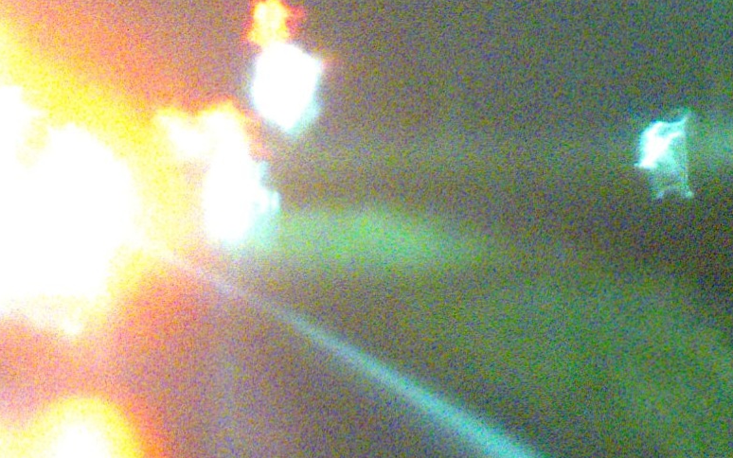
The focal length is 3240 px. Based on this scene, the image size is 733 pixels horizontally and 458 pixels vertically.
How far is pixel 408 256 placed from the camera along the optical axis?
103ft

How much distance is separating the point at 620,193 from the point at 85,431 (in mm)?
56306

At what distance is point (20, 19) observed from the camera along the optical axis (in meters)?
67.6

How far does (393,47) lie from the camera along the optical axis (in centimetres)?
6996

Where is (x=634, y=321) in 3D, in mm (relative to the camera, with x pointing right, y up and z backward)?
(1808, -619, -21979)

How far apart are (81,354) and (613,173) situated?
2240 inches

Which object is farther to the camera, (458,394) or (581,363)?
(581,363)

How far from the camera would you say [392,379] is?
17.5m

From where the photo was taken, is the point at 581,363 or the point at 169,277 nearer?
the point at 169,277

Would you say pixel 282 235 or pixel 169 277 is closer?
pixel 169 277

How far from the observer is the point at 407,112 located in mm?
69850

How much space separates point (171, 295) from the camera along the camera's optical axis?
16.5 meters

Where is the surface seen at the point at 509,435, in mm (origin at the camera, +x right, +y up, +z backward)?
(619, -888, -14098)

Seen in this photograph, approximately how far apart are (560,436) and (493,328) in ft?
21.1

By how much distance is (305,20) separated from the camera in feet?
230

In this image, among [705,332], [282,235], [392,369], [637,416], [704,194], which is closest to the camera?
[637,416]

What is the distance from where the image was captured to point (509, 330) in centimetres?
2102

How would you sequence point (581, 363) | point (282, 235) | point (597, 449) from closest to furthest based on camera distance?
point (597, 449)
point (581, 363)
point (282, 235)

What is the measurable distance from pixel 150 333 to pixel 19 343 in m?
0.67

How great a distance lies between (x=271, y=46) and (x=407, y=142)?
11.8 feet

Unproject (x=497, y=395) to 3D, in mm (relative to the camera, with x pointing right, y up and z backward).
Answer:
(698, -877, -17329)

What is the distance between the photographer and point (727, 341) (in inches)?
781

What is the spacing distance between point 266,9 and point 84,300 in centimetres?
5400
